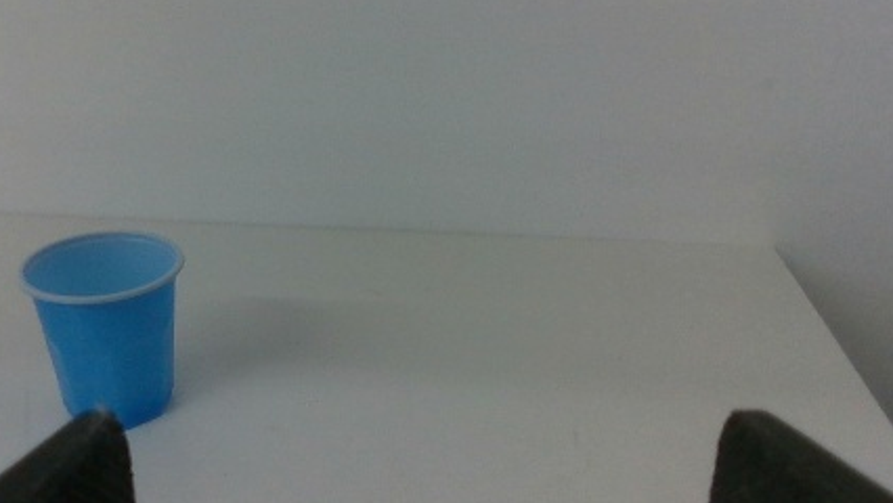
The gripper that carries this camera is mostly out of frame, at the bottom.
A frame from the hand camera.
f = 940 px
The cup sideways from the fingers: how far in inches? Roughly is fine.
About 5 in to the left, I think.
How far away along the pointing direction is the cup from the gripper fingertips in inches? Roughly is fine.
11 in in the pointing direction.
